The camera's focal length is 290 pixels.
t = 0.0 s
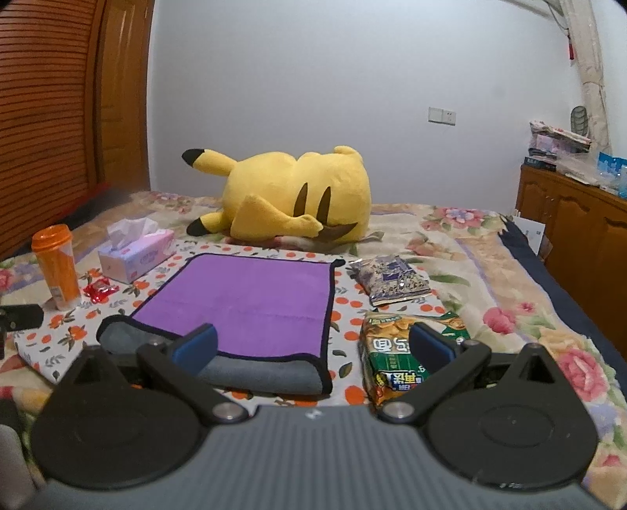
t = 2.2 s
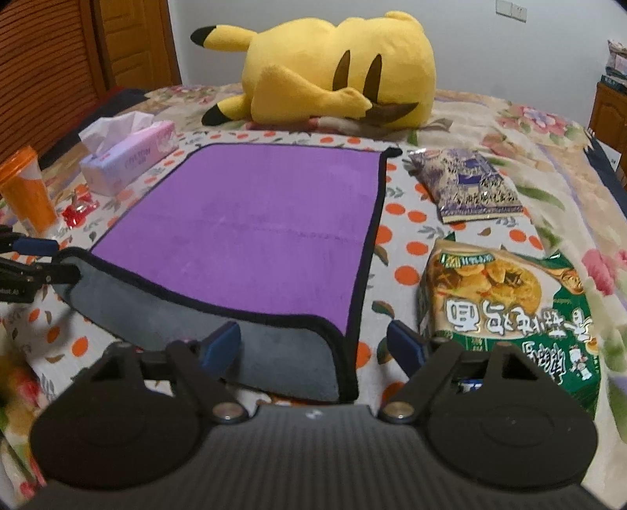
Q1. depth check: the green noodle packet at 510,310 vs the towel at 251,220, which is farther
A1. towel

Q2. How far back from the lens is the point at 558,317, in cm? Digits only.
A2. 14.0

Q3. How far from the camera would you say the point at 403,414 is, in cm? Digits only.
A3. 5.4

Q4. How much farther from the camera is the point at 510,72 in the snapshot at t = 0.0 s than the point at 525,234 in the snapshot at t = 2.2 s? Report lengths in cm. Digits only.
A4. 97.0

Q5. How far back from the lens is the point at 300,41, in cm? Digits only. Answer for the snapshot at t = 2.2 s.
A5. 41.9

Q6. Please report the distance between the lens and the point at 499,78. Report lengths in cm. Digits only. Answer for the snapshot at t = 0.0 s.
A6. 126.3

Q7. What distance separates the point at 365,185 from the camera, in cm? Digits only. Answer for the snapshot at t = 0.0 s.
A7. 66.7

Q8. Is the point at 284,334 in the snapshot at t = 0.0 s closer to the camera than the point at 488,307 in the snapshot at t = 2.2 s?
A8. No.

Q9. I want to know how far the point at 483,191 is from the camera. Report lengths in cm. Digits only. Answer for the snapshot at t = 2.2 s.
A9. 27.5

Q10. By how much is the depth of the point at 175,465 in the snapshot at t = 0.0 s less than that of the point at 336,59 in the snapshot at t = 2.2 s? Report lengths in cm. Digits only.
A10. 38.4

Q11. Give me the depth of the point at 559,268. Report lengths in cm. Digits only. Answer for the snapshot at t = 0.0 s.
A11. 108.1

